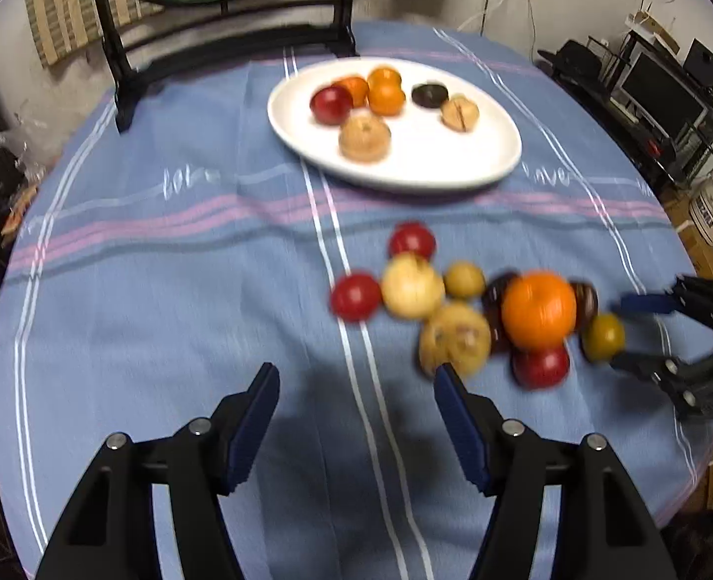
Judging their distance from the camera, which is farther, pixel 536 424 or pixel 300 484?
pixel 536 424

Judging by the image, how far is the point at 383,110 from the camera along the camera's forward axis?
0.911 ft

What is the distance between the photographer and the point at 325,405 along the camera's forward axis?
0.536 feet

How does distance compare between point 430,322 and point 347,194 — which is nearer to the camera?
point 430,322

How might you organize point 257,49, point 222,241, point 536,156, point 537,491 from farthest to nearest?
point 257,49 → point 536,156 → point 222,241 → point 537,491

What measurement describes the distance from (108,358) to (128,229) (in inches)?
4.39

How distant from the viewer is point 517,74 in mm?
379

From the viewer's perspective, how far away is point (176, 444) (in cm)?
6.2

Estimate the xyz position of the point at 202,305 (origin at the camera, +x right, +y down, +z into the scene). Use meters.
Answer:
(-0.101, 0.010, 0.181)

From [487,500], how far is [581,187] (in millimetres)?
331

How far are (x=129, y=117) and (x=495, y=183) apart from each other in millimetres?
466

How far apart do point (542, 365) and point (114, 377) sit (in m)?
0.276

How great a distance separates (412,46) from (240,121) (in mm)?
339

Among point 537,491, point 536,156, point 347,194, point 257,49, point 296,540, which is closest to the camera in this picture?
point 537,491

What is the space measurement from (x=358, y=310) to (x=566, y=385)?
162mm

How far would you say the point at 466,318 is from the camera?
0.508ft

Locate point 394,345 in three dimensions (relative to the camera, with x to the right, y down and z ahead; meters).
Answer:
(0.023, 0.034, 0.185)

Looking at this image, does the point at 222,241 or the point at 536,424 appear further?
the point at 222,241

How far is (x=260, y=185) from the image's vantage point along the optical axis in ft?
0.761

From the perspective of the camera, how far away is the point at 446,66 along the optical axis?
0.359 meters

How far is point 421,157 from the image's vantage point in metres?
0.256

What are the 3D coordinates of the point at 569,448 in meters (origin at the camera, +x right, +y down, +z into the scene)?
(0.064, 0.047, 0.065)

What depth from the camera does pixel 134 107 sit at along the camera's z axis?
296 mm
